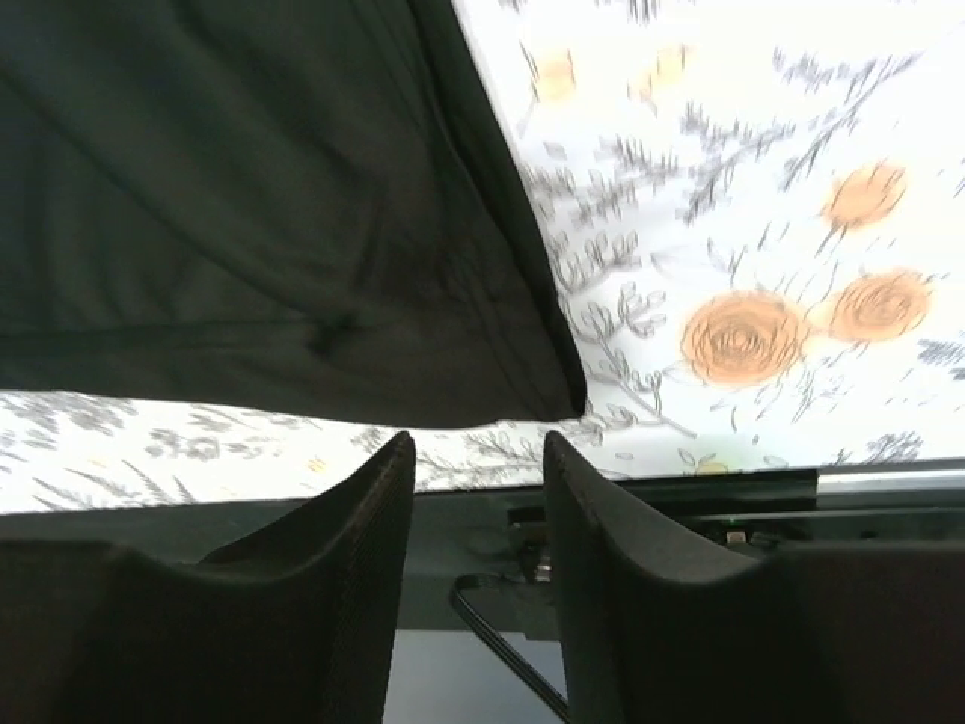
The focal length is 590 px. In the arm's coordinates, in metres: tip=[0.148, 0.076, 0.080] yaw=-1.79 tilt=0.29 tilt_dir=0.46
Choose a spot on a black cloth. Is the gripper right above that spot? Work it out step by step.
Black cloth: at (266, 210)
Spot straight below the gripper: (514, 311)
Gap right in the picture ≈ -0.082 m
Gap up in the picture ≈ 0.031 m
Picture right, in the arm's axes = (cos(yaw), sin(yaw)) = (cos(-1.79), sin(-1.79)) = (-0.217, -0.976)
Picture up, in the arm's axes = (-sin(yaw), cos(yaw)) = (0.976, -0.217)
Move = gap right × picture right + gap up × picture up = -0.082 × (-0.217, -0.976) + 0.031 × (0.976, -0.217) = (0.048, 0.073) m
New position = tip + move = (0.148, 0.076) + (0.048, 0.073) = (0.196, 0.149) m
Distance to move = √(0.048² + 0.073²) = 0.087 m
Lined up (within 0.02 m)? 0.087 ≥ 0.02, so no
